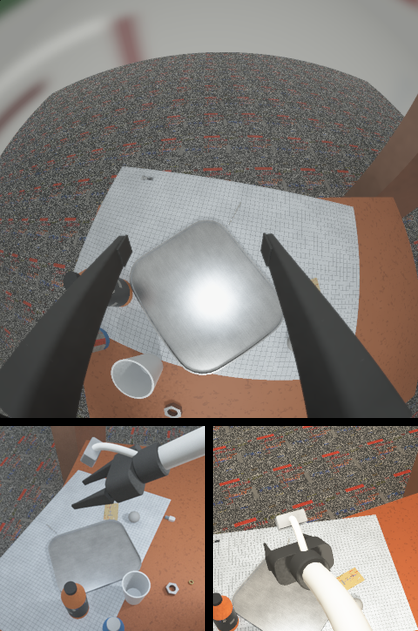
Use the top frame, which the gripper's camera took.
Operator: Is the surface at (16, 224) further away from the camera than the cup near (136, 376)? Yes or no?
Robot: Yes.
Operator: how far the cup near (136, 376) from the tray near (206, 297)
In inches, please.
Robot: 8.5 inches.
Operator: Please verify whether the lens is less than 30 inches from the surface at (282, 84). Yes or no?
Robot: No.
Operator: Kindly provide the distance between the nut near (170, 412) and the surface at (349, 186). In inches, please.
Robot: 66.7 inches.
Operator: Compare the depth of the tray near (206, 297) and the surface at (151, 108); which is closer to the camera?
Robot: The tray near (206, 297).
Operator: The surface at (349, 186) and the surface at (202, 99): how much farther off is the second one? In inches, please.
Robot: 25.1 inches.
Operator: From the camera, how far is the nut near (170, 412)? In inches, please.
Robot: 7.8 inches.
Operator: Work out how far the surface at (219, 226) is from the surface at (151, 108). In inches, please.
Robot: 77.3 inches.
